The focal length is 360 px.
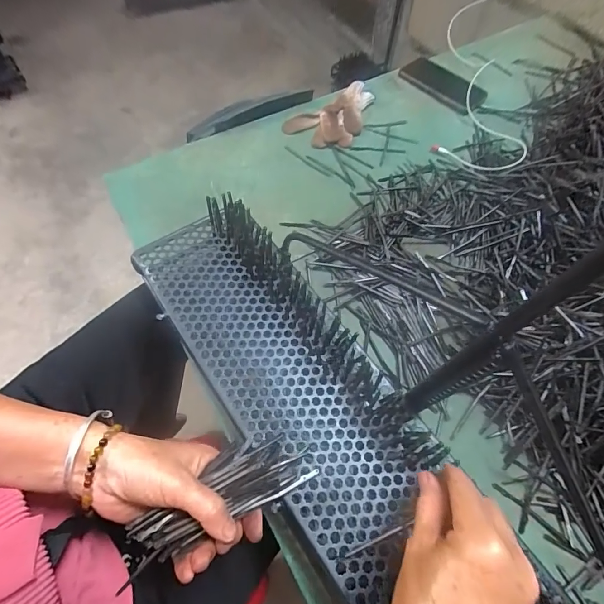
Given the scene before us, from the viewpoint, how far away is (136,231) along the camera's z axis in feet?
1.724

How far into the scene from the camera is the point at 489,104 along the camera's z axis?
0.677 m

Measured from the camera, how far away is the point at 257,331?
37.1 cm

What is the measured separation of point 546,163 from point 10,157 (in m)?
1.856

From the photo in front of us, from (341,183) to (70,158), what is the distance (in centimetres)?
132.6

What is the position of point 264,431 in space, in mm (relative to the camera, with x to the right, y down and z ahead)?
(-33, 116, 325)

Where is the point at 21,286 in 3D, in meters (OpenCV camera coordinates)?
(-0.923, -0.051, 1.192)

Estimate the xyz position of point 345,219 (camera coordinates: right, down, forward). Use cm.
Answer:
(6.4, -12.1, 53.3)

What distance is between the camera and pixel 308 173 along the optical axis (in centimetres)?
59.3

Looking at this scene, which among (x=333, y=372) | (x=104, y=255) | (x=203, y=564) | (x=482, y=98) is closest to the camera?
(x=203, y=564)

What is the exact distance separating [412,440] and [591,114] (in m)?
0.667

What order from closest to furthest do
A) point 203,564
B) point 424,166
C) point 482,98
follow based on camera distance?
point 203,564
point 424,166
point 482,98

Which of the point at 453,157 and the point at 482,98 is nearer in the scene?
the point at 453,157

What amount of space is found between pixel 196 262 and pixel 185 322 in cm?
7.5

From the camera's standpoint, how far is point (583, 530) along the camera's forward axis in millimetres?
367

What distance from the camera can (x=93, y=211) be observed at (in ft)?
4.232

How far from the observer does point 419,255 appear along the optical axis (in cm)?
52.2

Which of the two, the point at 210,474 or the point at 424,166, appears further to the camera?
the point at 424,166

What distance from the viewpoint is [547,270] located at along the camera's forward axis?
1.478ft

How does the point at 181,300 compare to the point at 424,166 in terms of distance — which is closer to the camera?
the point at 181,300

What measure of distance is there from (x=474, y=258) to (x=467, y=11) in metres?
0.856

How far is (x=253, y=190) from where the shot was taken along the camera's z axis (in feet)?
1.851

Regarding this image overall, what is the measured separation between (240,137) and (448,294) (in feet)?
1.384
